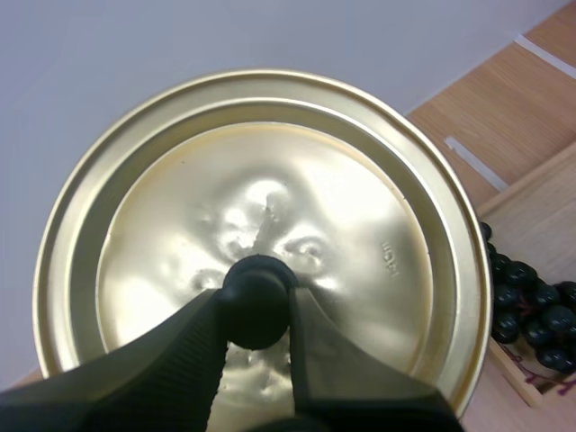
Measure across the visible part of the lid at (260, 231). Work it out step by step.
Real span ≈ 18.0 cm
Edges: (53, 212), (484, 253)
Span in pixels = √((484 − 53)² + (253 − 212)²) = 433 px
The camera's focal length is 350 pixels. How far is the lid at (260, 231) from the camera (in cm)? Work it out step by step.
Depth = focal length × real span ÷ span in pixels = 350 × 18.0 ÷ 433 = 14.5 cm
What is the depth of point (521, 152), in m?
0.387
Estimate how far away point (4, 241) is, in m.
0.258
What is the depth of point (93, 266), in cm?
15.4
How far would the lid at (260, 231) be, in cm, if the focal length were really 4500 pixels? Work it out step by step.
Depth = focal length × real span ÷ span in pixels = 4500 × 18.0 ÷ 433 = 187.1 cm
